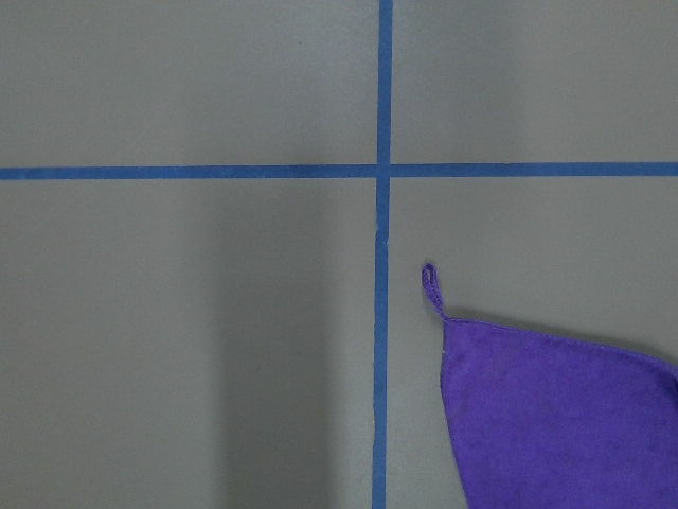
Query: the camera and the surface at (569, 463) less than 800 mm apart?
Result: Yes
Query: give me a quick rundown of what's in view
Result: A plain grey surface is divided by two crossing strips of blue tape. A purple cloth with a small hanging loop at its corner lies at the lower right, running out of frame. A soft dark shadow falls on the left side.
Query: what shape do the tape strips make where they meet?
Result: They form a cross with roughly right-angled corners.
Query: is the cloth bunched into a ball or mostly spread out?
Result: The visible part is mostly spread out.
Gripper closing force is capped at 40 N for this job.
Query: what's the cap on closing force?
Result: 40 N
